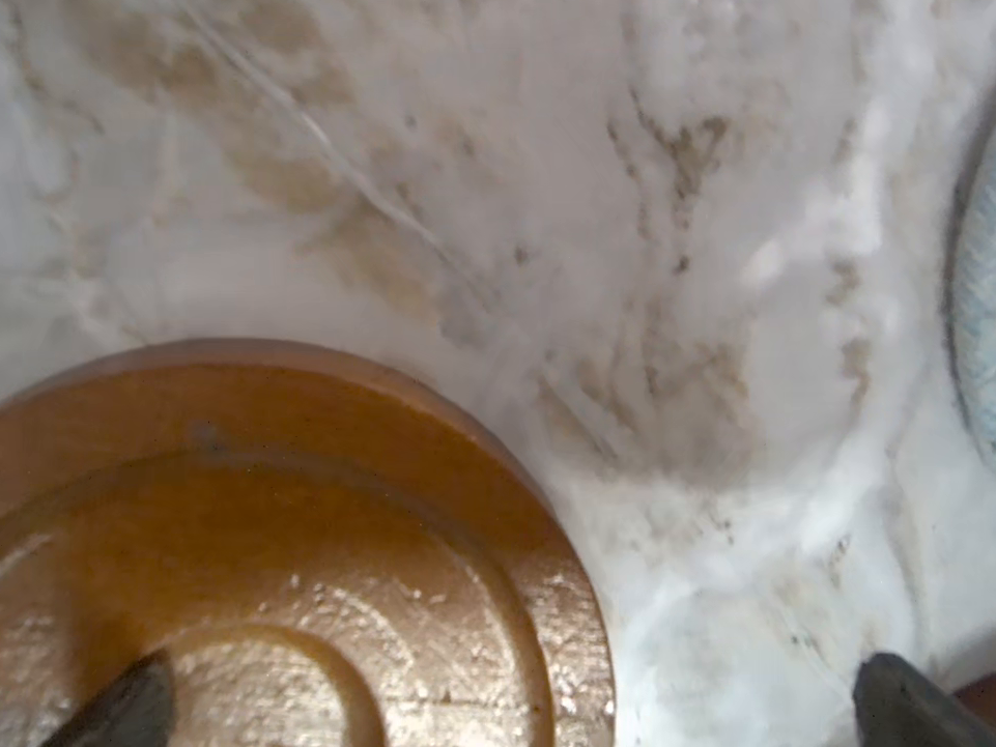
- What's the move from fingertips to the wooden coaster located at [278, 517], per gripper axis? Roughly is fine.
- left 29 millimeters, up 23 millimeters and forward 10 millimeters
